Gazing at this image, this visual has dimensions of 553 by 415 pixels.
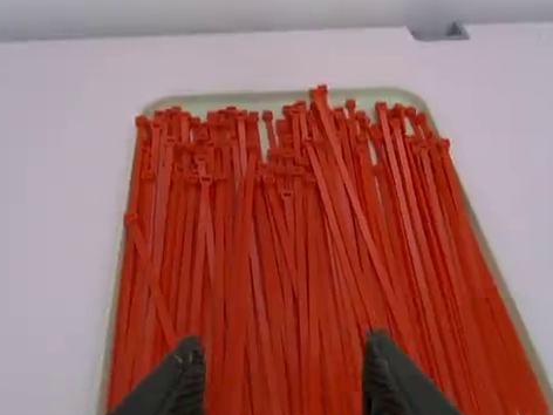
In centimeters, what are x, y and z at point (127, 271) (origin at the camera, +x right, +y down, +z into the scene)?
(-10.1, 4.3, 31.3)

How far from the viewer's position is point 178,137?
0.392 metres

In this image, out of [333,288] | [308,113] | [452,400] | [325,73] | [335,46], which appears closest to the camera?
[452,400]

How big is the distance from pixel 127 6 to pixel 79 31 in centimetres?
6.5

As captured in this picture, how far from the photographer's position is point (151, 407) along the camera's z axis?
0.214 ft

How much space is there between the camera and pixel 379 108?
41.7 centimetres

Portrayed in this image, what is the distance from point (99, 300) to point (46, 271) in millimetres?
47

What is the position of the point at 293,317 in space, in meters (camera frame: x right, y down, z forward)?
(0.011, 0.070, 0.298)

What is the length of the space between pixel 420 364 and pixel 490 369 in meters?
0.044

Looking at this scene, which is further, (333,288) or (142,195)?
(142,195)

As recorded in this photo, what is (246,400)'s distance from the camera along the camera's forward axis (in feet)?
0.881

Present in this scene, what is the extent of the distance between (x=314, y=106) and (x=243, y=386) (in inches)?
9.82

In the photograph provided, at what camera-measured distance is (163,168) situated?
14.44 inches

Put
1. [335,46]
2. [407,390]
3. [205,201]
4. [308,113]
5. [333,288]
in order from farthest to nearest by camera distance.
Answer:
[335,46] → [308,113] → [205,201] → [333,288] → [407,390]

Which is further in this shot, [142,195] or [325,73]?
[325,73]

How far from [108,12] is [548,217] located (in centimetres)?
48.4

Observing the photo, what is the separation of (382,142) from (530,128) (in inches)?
5.83

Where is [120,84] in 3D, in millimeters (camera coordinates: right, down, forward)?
(-155, -121, 449)

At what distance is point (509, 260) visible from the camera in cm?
33.3

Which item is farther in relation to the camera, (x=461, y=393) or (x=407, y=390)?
(x=461, y=393)

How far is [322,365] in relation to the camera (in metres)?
0.281

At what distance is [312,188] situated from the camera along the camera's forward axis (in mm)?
361

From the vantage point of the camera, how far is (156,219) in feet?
1.111
